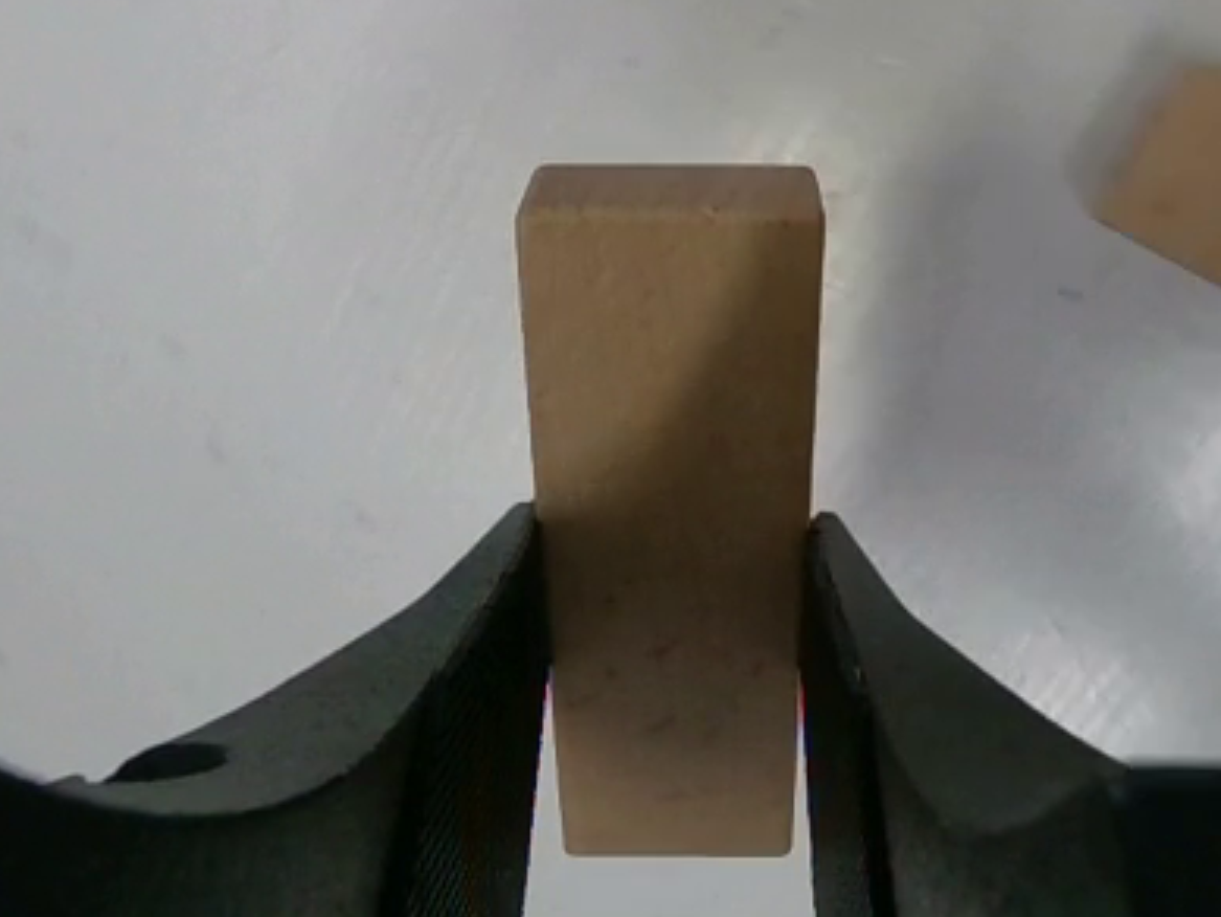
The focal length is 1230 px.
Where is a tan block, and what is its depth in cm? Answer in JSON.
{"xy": [673, 281], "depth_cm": 12.4}
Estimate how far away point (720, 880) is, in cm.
27.9
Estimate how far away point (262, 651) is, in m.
0.299
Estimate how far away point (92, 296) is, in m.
0.292
